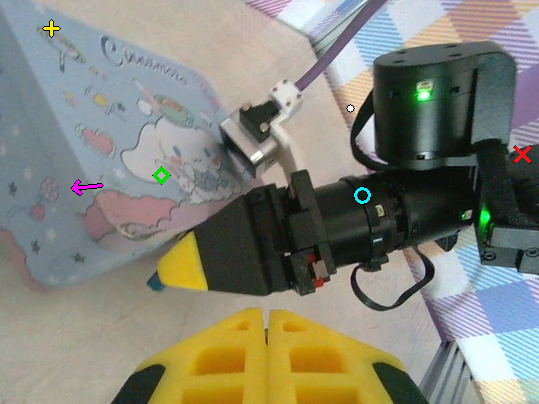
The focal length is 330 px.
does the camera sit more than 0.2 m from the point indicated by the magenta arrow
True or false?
false
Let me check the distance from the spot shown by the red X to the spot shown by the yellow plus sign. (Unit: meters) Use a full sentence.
A string stretched from the spot shown by the red X to the spot shown by the yellow plus sign would measure 0.283 m.
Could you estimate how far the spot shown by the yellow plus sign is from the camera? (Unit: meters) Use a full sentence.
The camera sees the spot shown by the yellow plus sign at a depth of 0.162 m.
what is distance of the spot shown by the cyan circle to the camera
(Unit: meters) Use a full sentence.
The z-distance from the camera to the spot shown by the cyan circle is 0.200 m.
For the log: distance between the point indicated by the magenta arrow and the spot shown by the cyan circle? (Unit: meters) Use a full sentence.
distance from the point indicated by the magenta arrow to the spot shown by the cyan circle is roughly 0.153 m
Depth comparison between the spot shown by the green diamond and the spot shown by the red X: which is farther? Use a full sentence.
Measured from the camera, the farther of the spot shown by the green diamond and the spot shown by the red X is the spot shown by the red X.
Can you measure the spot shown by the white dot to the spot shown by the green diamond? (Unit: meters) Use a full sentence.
From the spot shown by the white dot to the spot shown by the green diamond it is 0.694 m.
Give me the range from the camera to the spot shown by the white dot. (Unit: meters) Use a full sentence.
In this image, the depth of the spot shown by the white dot is roughly 0.787 m.
